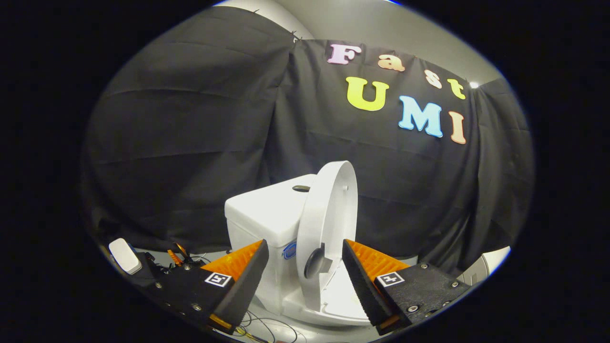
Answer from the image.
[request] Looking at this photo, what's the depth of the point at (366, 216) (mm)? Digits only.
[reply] 967
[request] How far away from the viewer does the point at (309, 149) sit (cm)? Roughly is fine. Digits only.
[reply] 105
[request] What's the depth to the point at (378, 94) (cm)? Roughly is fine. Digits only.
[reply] 91
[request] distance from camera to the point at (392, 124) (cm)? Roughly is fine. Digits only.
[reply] 89
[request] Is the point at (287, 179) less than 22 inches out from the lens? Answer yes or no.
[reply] No.
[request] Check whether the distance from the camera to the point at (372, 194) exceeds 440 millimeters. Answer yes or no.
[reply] Yes.
